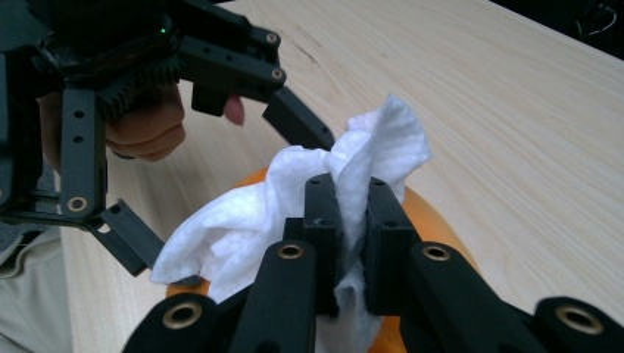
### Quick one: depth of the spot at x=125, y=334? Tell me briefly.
6.9 inches from the camera.

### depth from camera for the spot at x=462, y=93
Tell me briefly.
The spot at x=462, y=93 sits about 13.1 inches away.

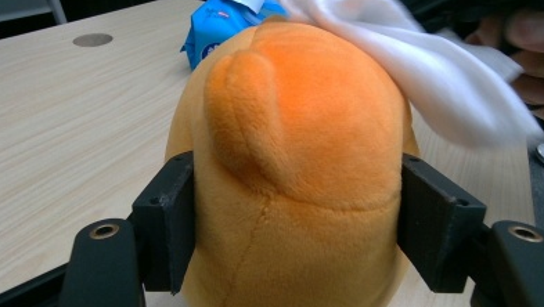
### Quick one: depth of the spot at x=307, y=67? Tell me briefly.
3.0 inches from the camera.

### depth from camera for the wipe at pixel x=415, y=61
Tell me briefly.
The wipe at pixel x=415, y=61 sits about 3.8 inches away.

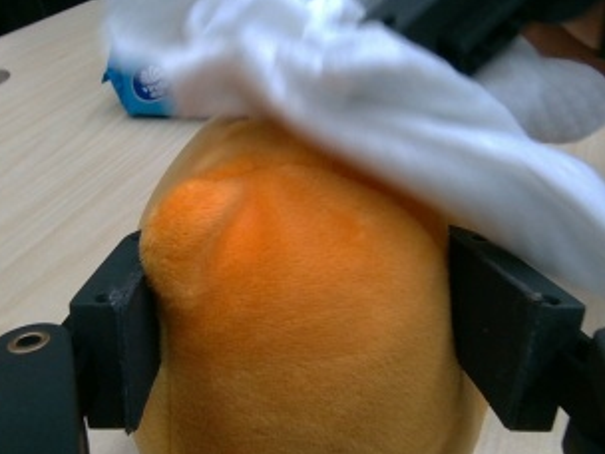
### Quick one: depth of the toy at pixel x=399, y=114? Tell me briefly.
3.2 inches from the camera.

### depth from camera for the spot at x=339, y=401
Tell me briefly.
The spot at x=339, y=401 sits about 3.0 inches away.

